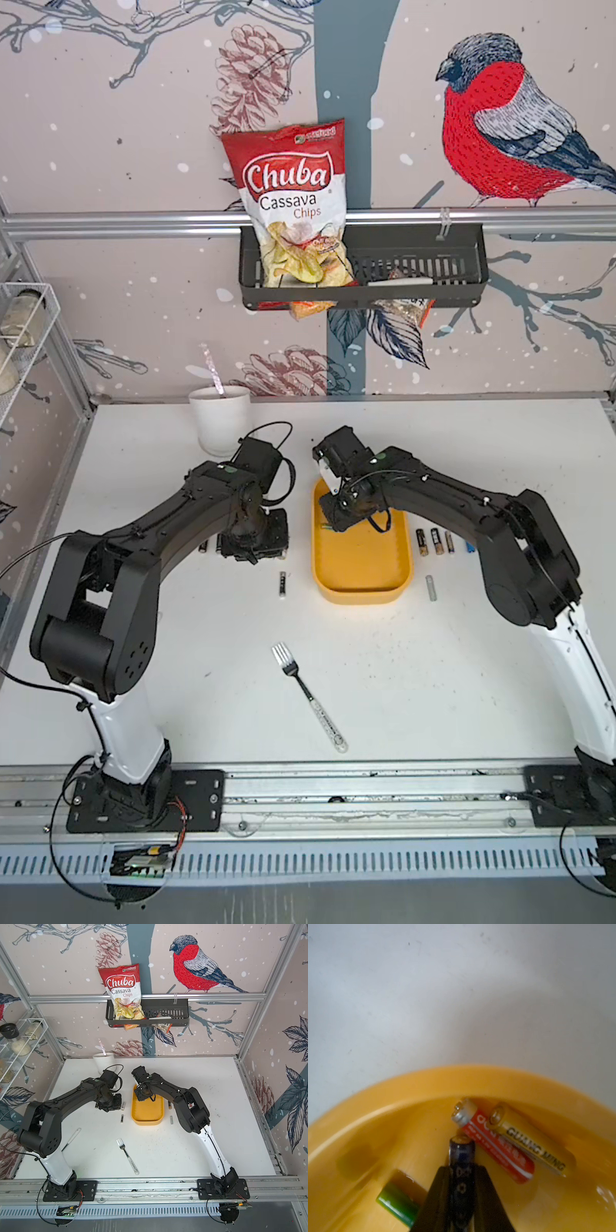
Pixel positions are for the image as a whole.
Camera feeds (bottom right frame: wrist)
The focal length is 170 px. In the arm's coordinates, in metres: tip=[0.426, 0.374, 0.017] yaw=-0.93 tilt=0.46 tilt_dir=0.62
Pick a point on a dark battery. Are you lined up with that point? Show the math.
Dark battery: pixel (462, 1148)
Where the gripper would land: (459, 1175)
Error right in the picture ≈ 0.001 m
Error up in the picture ≈ 0.019 m
Picture right, in the arm's axes = (cos(yaw), sin(yaw)) = (cos(-0.93), sin(-0.93)) = (0.598, -0.802)
Picture up, in the arm's axes = (-sin(yaw), cos(yaw)) = (0.802, 0.598)
Move = error right × picture right + error up × picture up = 0.001 × (0.598, -0.802) + 0.019 × (0.802, 0.598) = (0.016, 0.011) m
Goal = tip + move = (0.426, 0.374) + (0.016, 0.011) = (0.442, 0.385) m
Distance to move = √(0.016² + 0.011²) = 0.019 m
Lined up (within 0.02 m)? 0.019 < 0.02, so yes
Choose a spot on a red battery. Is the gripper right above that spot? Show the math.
Red battery: pixel (495, 1148)
Where the gripper would land: (459, 1175)
Error right in the picture ≈ 0.017 m
Error up in the picture ≈ 0.019 m
Picture right, in the arm's axes = (cos(yaw), sin(yaw)) = (cos(-0.93), sin(-0.93)) = (0.598, -0.802)
Picture up, in the arm's axes = (-sin(yaw), cos(yaw)) = (0.802, 0.598)
Move = error right × picture right + error up × picture up = 0.017 × (0.598, -0.802) + 0.019 × (0.802, 0.598) = (0.025, -0.002) m
Goal = tip + move = (0.426, 0.374) + (0.025, -0.002) = (0.451, 0.372) m
Distance to move = √(0.025² + (-0.002)²) = 0.025 m
Lined up (within 0.02 m)? 0.025 ≥ 0.02, so no
